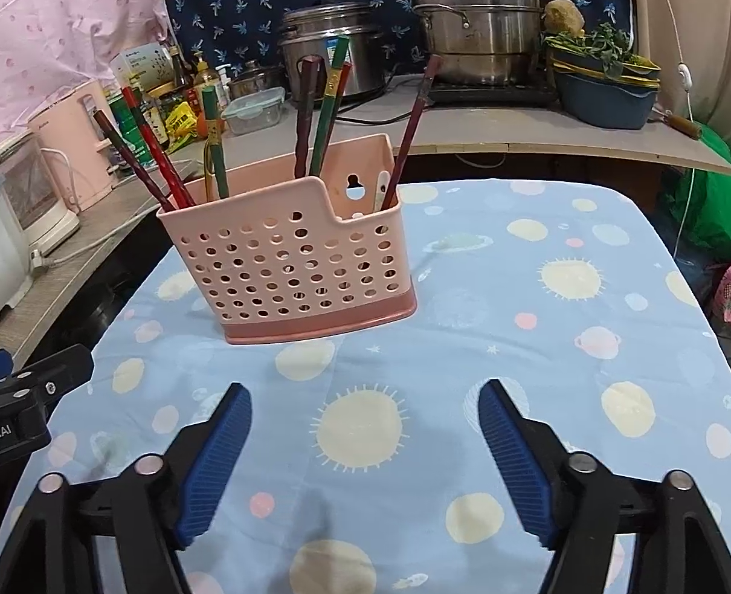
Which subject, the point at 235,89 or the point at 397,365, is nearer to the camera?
the point at 397,365

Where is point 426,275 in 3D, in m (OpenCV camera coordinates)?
(0.059, -0.021, 0.363)

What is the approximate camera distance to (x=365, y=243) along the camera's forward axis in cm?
27.8

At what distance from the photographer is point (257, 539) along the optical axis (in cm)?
20.3

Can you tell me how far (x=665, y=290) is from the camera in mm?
286

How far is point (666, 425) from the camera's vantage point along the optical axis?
0.195 meters

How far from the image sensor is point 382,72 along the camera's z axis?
81.4 cm

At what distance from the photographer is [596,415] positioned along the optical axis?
0.715 ft

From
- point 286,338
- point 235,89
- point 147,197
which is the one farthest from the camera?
point 235,89

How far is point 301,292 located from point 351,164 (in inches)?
4.44

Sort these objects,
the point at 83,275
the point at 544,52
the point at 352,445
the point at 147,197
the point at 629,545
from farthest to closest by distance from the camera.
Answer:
the point at 544,52, the point at 147,197, the point at 83,275, the point at 352,445, the point at 629,545

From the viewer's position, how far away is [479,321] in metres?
0.306

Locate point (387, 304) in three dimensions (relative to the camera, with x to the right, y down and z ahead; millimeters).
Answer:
(19, 6, 321)

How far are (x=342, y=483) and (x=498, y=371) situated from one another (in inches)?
5.46

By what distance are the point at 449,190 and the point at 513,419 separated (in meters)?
0.447

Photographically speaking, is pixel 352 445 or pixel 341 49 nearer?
pixel 341 49

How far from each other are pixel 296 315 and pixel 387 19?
39.50 inches

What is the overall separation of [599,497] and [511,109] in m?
0.776

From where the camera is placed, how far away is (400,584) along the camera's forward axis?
0.170m

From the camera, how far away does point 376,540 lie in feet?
0.637

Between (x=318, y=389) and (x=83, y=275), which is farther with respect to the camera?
(x=83, y=275)

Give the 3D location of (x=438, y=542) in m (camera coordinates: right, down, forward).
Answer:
(0.043, 0.146, 0.186)

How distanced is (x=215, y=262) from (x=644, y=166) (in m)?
0.781
